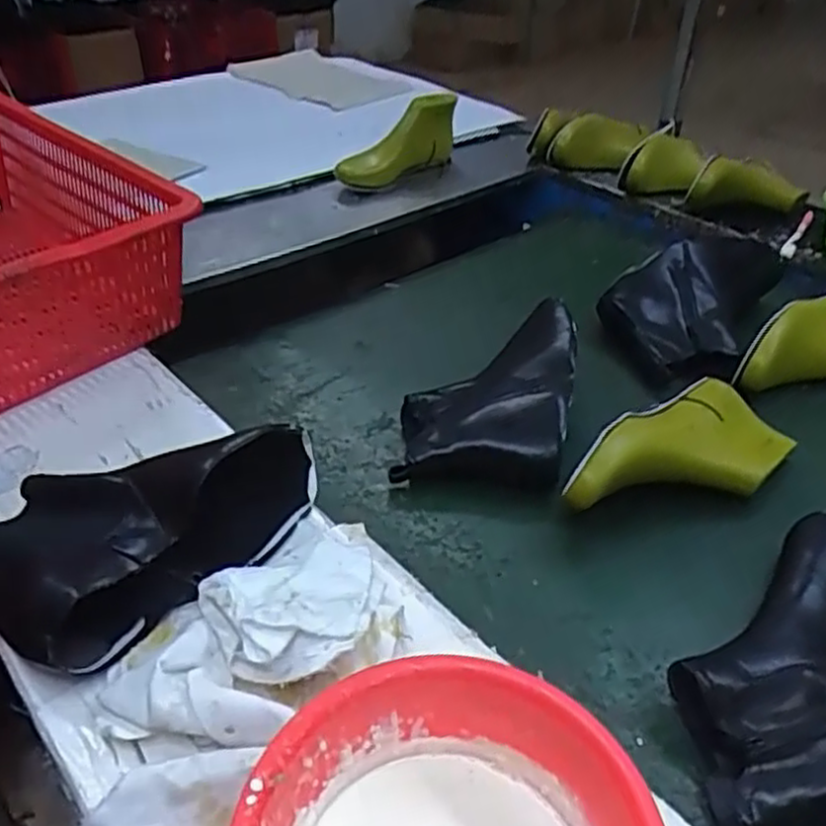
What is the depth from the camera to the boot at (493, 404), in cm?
72.7
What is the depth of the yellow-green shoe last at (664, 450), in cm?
62.9
